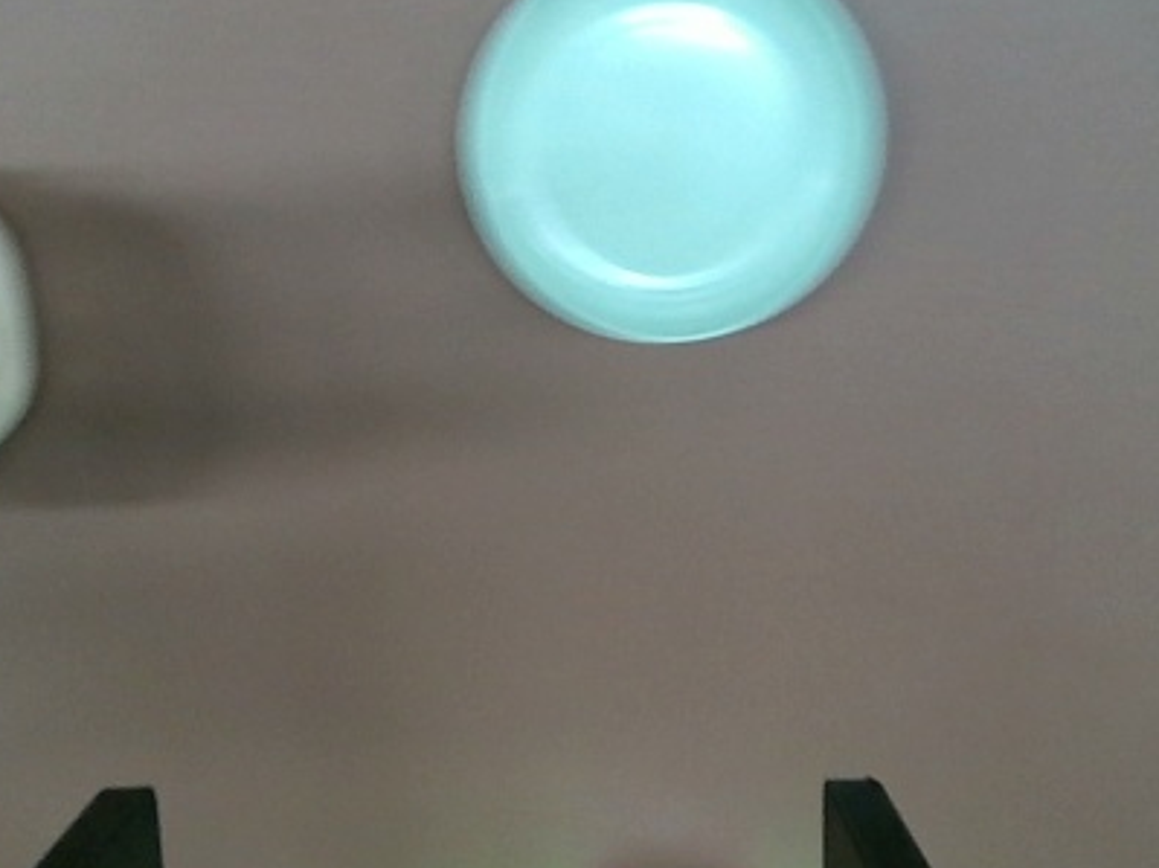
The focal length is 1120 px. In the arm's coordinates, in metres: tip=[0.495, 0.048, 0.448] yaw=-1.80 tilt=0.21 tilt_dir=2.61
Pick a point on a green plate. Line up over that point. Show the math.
Green plate: pixel (672, 105)
Spot straight below the gripper: (610, 212)
Error right in the image ≈ 0.031 m
Error up in the image ≈ 0.052 m
Image right, in the arm's axes = (cos(yaw), sin(yaw)) = (cos(-1.80), sin(-1.80)) = (-0.227, -0.974)
Image up, in the arm's axes = (-sin(yaw), cos(yaw)) = (0.974, -0.227)
Move = error right * image right + error up * image up = 0.031 * (-0.227, -0.974) + 0.052 * (0.974, -0.227) = (0.044, -0.042) m
Goal = tip + move = (0.495, 0.048) + (0.044, -0.042) = (0.539, 0.006) m
Distance to move = sqrt(0.044^2 + (-0.042)^2) = 0.061 m
Lined up before the move (within 0.02 m)? 0.061 >= 0.02, so no
